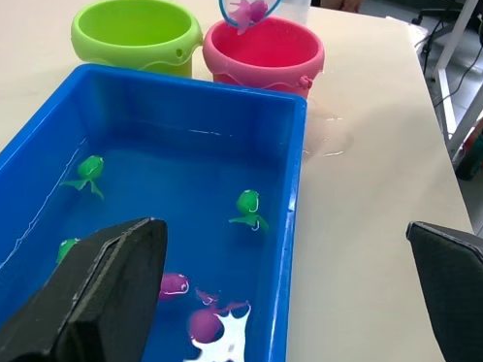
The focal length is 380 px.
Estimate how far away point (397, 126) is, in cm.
45.6
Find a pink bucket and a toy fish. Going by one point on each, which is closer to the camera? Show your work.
Pink bucket: at (277, 54), depth ≈ 40.9 cm
Toy fish: at (89, 169), depth ≈ 30.0 cm
Depths: 30.0 < 40.9
Closer: toy fish
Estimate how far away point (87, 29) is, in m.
0.359
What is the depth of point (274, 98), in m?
0.319
